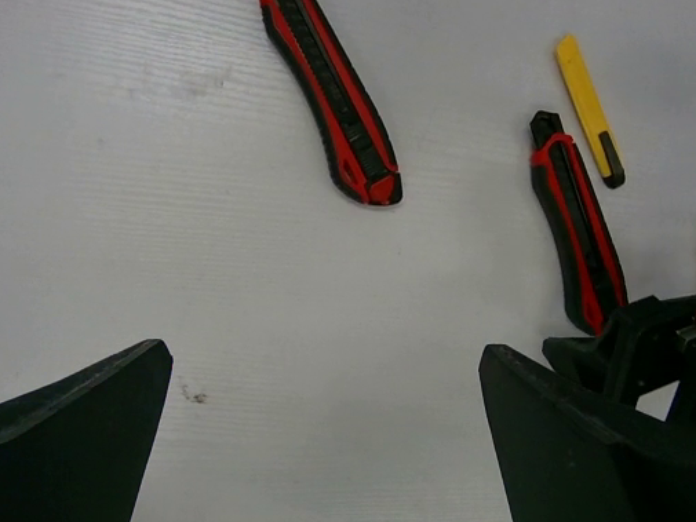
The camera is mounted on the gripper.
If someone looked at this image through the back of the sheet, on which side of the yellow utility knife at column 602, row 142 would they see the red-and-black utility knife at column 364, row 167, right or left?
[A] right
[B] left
A

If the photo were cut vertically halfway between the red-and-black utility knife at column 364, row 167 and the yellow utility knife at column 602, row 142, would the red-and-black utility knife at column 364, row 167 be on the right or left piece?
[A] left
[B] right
A

